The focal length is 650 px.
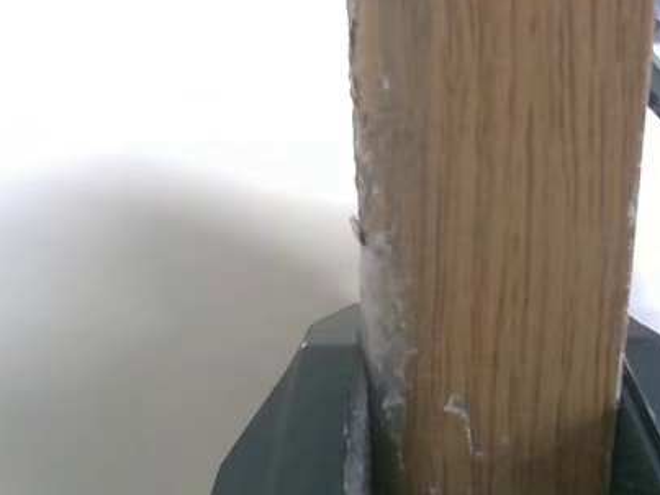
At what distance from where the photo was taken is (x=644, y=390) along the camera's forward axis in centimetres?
6.2

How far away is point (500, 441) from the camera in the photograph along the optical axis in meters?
0.062

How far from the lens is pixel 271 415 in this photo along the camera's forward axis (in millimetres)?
63

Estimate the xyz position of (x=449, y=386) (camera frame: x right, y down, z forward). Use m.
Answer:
(0.012, 0.013, 0.061)

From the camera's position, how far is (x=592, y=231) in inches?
2.31

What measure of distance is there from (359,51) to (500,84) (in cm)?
1.4

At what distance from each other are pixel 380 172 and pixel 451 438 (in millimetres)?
27

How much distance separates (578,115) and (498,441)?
3.2cm

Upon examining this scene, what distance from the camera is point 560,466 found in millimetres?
63

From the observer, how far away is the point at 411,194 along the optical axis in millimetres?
60

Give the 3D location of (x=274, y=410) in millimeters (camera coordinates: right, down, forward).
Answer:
(-5, 16, 64)

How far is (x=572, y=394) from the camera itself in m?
0.061

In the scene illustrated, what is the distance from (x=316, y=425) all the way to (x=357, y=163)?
1.01 inches

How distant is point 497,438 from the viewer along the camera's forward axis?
62 millimetres

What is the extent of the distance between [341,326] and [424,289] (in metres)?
0.018

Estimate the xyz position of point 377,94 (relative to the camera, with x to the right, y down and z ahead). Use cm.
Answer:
(0.4, -1.4, 6.1)

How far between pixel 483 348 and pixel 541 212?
14mm

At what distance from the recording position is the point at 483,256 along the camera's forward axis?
5.9 cm
